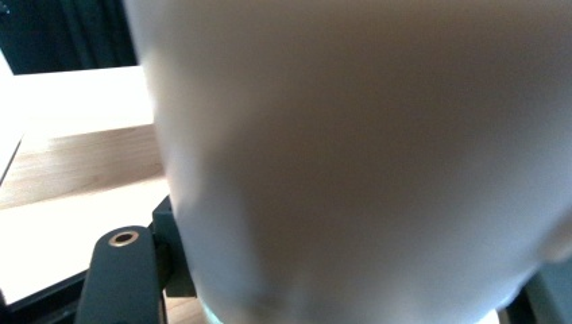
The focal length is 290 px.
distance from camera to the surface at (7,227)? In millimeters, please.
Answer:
about 182 millimeters
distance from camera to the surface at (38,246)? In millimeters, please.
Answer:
about 173 millimeters
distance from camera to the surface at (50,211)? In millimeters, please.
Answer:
about 195 millimeters
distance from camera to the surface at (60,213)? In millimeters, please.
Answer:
about 194 millimeters
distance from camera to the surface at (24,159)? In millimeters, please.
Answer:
about 237 millimeters
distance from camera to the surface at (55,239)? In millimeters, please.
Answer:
about 178 millimeters
